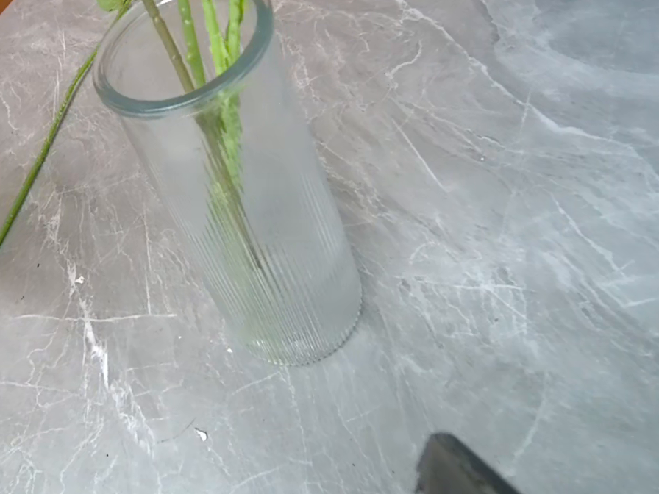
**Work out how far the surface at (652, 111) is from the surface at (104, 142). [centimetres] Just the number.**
39.6

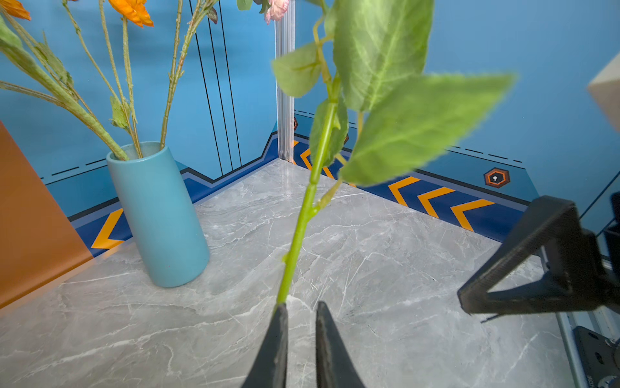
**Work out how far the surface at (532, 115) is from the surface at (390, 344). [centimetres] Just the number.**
48.5

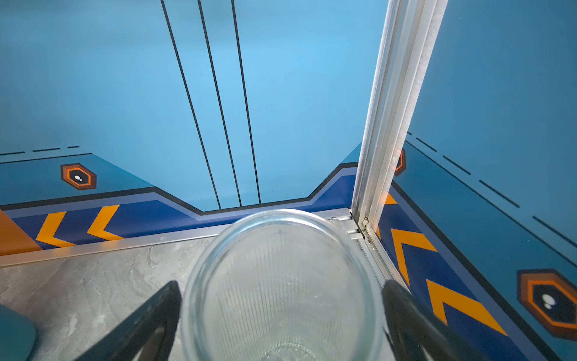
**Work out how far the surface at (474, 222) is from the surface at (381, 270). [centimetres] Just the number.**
14.8

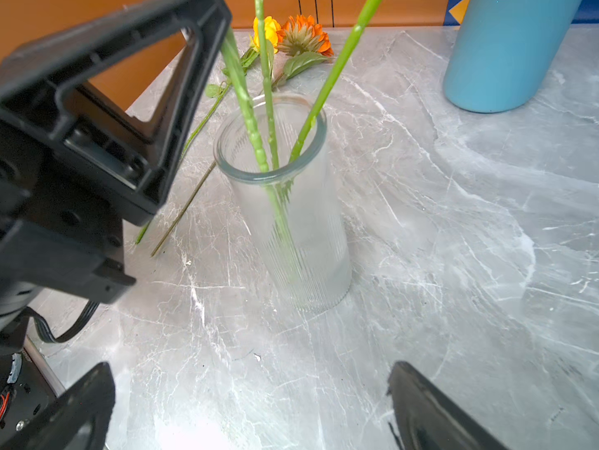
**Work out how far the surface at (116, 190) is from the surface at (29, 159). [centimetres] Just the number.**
2.9

